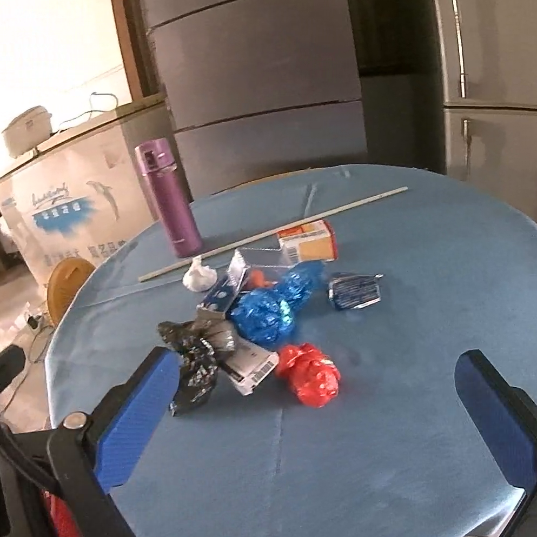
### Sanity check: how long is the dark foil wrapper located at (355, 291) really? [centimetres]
6.9 cm, roughly.

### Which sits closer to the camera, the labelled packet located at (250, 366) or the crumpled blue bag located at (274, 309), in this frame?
That would be the labelled packet.

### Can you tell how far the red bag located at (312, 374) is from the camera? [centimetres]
The red bag located at (312, 374) sits about 29.0 cm away.

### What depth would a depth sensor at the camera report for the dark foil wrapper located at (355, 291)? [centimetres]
The dark foil wrapper located at (355, 291) sits about 41.3 cm away.

